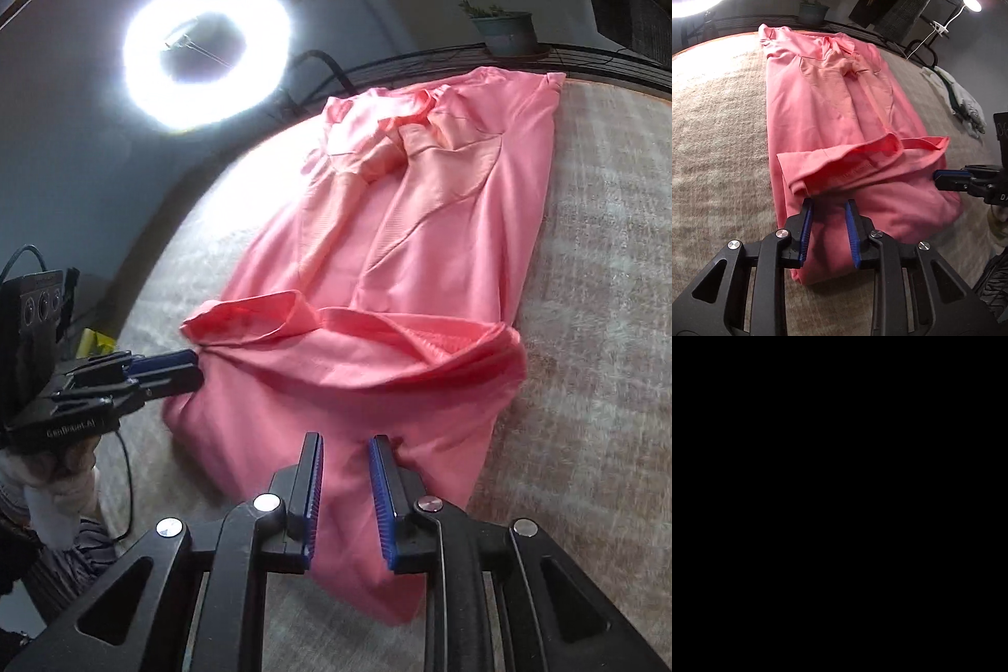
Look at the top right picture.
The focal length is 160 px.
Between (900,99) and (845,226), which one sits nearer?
(845,226)

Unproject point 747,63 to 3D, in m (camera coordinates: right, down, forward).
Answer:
(-0.150, -0.176, 0.187)

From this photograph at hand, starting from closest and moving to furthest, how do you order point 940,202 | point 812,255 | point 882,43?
point 812,255
point 940,202
point 882,43

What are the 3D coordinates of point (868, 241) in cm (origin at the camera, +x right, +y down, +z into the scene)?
(1.6, 3.9, 7.7)

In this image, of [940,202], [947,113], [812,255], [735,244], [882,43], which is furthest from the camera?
[882,43]

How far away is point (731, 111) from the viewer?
148 millimetres

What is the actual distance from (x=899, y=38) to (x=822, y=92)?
656mm

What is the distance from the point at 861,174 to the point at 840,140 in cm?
4.9

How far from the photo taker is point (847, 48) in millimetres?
248

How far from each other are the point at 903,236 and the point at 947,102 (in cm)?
41.7

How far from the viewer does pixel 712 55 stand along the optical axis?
17.4 centimetres

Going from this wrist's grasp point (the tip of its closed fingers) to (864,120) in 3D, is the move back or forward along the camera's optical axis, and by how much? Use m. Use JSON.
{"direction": "forward", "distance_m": 0.062}

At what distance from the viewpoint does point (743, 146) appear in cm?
13.9

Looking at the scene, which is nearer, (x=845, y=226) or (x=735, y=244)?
(x=735, y=244)

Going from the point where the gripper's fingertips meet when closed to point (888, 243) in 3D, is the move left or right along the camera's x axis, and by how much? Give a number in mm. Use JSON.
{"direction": "right", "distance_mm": 36}

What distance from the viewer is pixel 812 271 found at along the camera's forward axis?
9.9 centimetres

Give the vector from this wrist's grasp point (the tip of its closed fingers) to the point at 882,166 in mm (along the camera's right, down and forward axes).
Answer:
(48, -33, 7)

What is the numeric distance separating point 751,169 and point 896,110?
20.9cm

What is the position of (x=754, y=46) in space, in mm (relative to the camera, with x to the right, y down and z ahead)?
(-165, -243, 209)

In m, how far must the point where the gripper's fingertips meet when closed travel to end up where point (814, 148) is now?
0.053

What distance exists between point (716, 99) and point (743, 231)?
169 millimetres

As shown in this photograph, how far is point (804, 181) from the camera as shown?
10.8 cm

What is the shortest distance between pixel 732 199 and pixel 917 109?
327mm

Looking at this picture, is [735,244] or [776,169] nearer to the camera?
[735,244]

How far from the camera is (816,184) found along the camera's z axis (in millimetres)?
114

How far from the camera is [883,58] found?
0.328m

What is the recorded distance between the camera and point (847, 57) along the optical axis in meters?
0.228
